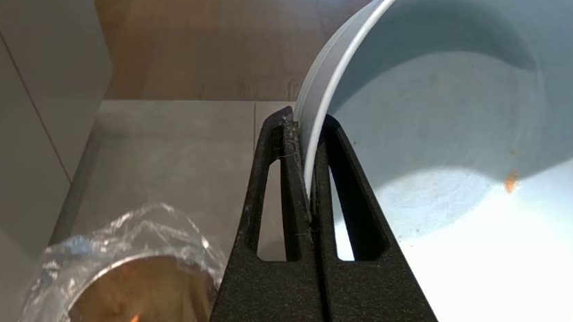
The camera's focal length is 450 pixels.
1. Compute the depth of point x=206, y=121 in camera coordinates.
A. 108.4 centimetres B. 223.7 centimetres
A
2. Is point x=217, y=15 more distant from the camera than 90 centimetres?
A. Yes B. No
A
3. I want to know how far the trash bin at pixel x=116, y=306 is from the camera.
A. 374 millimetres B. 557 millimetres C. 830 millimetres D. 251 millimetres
B
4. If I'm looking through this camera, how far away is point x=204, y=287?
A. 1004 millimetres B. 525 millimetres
B
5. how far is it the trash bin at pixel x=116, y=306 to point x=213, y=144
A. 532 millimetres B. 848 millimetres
A
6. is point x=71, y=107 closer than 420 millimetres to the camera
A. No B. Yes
A
